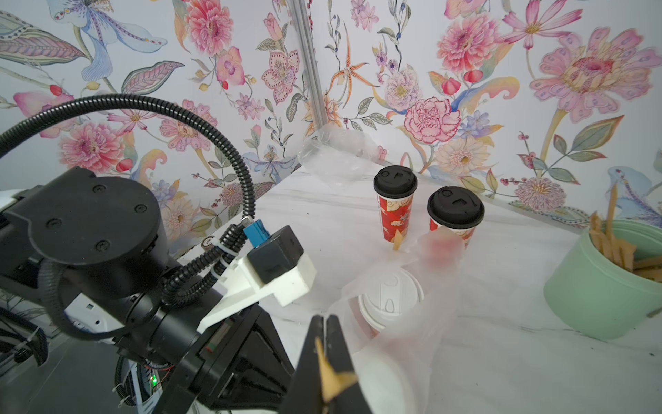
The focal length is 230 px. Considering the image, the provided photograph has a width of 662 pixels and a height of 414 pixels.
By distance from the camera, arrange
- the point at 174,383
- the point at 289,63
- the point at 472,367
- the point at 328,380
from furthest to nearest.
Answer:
the point at 289,63 → the point at 472,367 → the point at 174,383 → the point at 328,380

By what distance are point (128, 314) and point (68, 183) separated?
85mm

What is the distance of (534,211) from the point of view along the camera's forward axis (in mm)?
588

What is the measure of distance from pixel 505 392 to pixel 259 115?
2.844 feet

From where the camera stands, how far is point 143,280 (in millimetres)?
143

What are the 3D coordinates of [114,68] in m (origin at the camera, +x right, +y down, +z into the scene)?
(-0.474, -0.274, 0.523)

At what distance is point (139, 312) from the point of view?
0.16 m

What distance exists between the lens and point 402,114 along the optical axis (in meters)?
0.72

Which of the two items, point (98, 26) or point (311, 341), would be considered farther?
point (98, 26)

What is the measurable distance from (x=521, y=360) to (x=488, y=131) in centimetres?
45.6

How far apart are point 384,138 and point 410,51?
0.864 ft

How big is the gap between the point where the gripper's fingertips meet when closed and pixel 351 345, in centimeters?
23.7

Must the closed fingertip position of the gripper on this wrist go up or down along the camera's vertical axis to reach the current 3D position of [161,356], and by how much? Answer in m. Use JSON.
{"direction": "down", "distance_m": 0.065}

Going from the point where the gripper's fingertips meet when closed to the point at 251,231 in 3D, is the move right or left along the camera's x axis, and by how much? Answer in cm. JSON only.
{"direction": "left", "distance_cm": 5.3}

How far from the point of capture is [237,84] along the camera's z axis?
28.18 inches

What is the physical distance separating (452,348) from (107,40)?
905mm

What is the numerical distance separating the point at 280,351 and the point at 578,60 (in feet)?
2.11

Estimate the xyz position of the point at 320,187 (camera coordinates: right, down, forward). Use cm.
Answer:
(-1.0, -3.5, 80.3)

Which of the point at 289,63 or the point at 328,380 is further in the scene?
the point at 289,63

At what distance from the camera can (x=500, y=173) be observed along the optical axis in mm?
602

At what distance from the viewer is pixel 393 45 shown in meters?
0.63

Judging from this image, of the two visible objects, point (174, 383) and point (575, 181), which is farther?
point (575, 181)

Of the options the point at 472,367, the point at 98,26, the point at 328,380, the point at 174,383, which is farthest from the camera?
the point at 98,26

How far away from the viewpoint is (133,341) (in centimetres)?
17.6

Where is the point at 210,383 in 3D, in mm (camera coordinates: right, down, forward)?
(-71, 108, 145)

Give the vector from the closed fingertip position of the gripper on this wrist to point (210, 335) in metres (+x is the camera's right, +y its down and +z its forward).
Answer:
(-0.081, 0.041, 0.070)

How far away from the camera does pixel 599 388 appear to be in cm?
34.0
